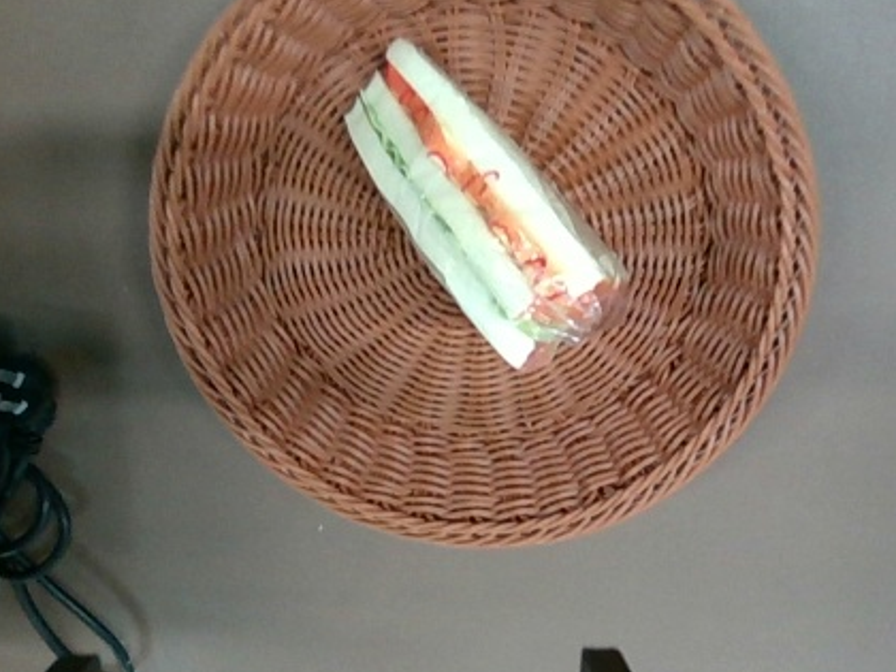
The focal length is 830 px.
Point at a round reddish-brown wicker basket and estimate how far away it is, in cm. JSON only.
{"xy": [263, 350], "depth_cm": 41.6}
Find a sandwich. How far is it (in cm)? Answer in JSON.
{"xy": [481, 212], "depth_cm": 30.7}
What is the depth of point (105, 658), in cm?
53.1
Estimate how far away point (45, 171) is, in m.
0.419
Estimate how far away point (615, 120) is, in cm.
37.2
